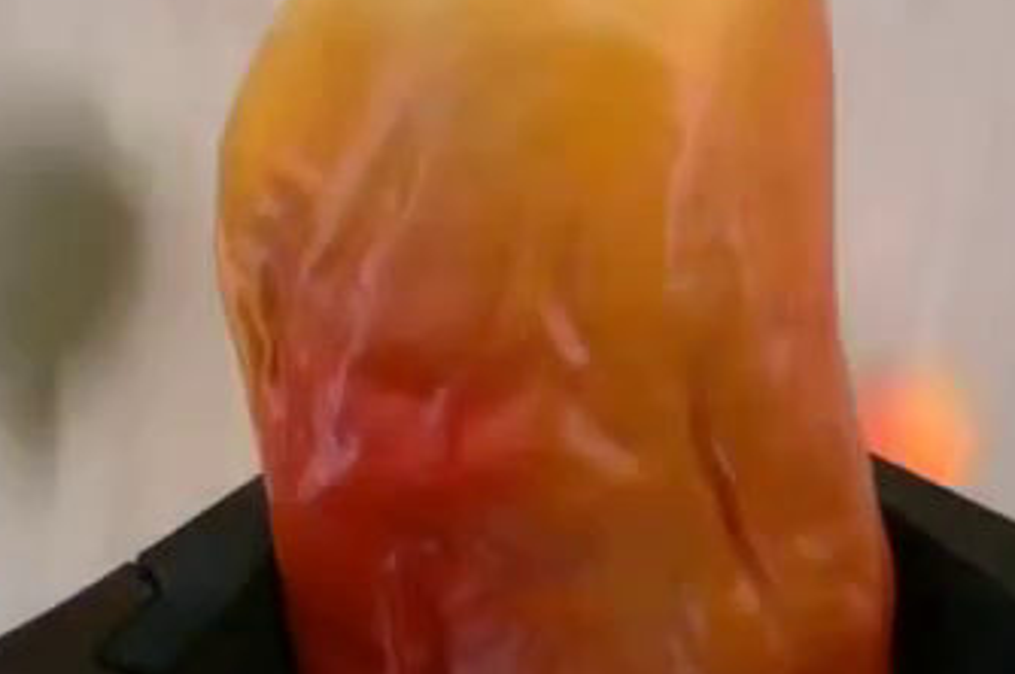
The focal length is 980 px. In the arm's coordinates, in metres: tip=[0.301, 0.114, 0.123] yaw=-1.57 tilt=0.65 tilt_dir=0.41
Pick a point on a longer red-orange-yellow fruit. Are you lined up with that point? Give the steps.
Longer red-orange-yellow fruit: at (545, 335)
Going straight down, the gripper lands at: (565, 477)
Offset right in the picture ≈ 0.007 m (measured parallel to the ground, though from here the point appears left of the landing spot)
Offset up in the picture ≈ 0.007 m
Picture right, in the arm's axes = (cos(yaw), sin(yaw)) = (cos(-1.57), sin(-1.57)) = (0.001, -1.000)
Picture up, in the arm's axes = (-sin(yaw), cos(yaw)) = (1.000, 0.001)
Move = offset right × picture right + offset up × picture up = 0.007 × (0.001, -1.000) + 0.007 × (1.000, 0.001) = (0.007, -0.007) m
Target = tip + move = (0.301, 0.114) + (0.007, -0.007) = (0.308, 0.107) m
Length of the move = √(0.007² + (-0.007)²) = 0.010 m
Lined up (within 0.02 m)? 0.010 < 0.02, so yes
